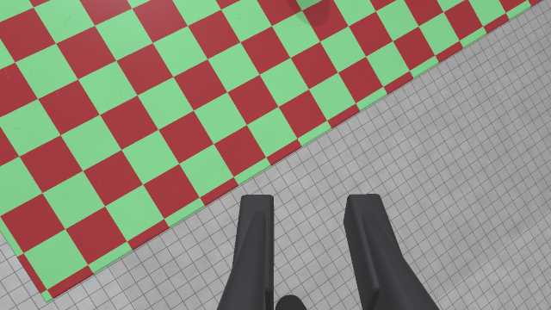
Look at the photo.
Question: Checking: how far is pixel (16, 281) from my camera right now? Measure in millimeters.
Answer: 847

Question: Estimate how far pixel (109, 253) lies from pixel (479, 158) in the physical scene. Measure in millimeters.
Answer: 1200

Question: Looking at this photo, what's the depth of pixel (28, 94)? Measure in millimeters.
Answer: 320

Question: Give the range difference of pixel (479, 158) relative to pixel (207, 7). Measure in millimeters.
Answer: 764

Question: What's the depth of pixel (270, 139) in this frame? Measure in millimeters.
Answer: 362

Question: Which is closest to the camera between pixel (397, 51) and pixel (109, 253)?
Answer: pixel (109, 253)

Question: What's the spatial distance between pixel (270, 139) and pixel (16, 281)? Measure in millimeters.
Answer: 912

